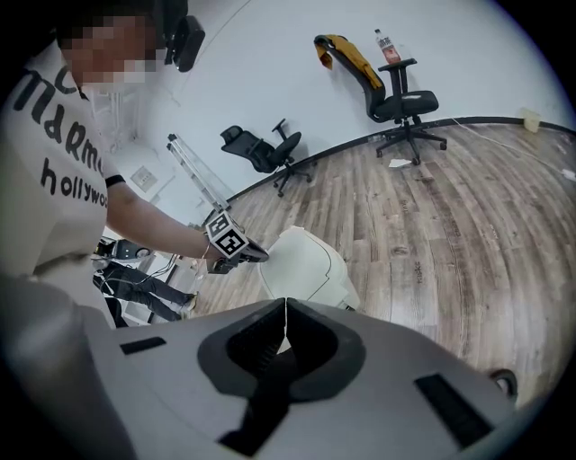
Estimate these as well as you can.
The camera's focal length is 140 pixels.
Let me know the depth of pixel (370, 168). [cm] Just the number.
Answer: 103.4
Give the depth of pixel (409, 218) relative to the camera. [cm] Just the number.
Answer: 60.3
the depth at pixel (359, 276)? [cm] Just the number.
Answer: 61.0
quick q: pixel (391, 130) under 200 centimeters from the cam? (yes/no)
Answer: yes
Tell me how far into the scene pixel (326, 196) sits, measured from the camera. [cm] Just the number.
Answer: 114.7
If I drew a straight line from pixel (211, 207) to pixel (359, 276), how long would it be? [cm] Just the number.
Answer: 395.4
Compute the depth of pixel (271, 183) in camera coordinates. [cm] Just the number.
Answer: 217.2
